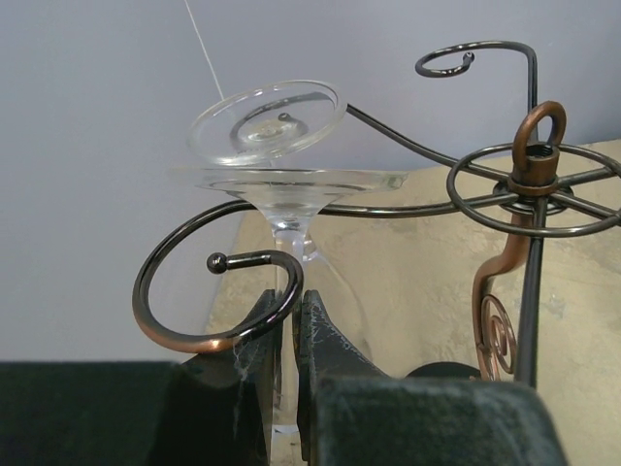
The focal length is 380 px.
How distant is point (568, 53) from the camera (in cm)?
62.3

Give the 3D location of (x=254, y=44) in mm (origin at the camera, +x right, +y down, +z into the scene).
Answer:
(-107, -338, 660)

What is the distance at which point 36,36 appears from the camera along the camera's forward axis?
1.122 feet

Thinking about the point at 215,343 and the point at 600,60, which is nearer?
the point at 215,343

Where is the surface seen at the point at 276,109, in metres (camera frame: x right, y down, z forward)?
(-0.018, -0.060, 0.177)

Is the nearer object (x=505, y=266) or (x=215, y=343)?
(x=215, y=343)

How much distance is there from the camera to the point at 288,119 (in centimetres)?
17.1

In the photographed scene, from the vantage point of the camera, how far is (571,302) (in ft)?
1.459

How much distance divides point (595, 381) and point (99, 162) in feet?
1.822

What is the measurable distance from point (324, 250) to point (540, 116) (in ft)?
1.676

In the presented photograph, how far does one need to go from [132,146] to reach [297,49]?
1.164 feet

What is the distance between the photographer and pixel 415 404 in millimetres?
32

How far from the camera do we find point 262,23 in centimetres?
63.6

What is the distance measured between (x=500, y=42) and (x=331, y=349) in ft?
2.235

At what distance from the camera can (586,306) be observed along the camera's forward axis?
1.430ft

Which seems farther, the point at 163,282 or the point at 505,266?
the point at 163,282

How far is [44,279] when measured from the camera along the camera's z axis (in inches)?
12.48

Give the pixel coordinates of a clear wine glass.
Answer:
(292,181)
